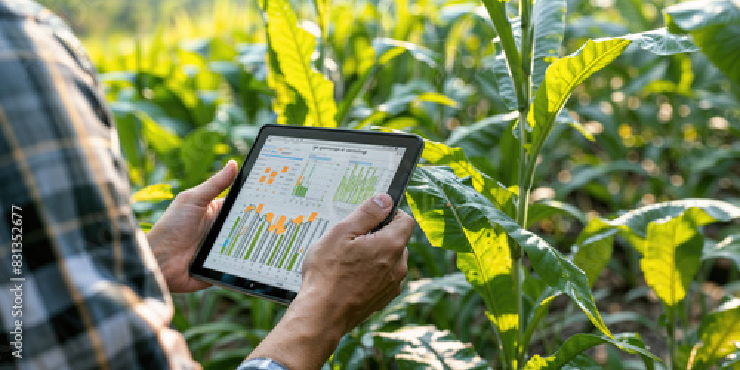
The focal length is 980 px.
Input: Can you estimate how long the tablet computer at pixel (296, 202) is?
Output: 0.251 m
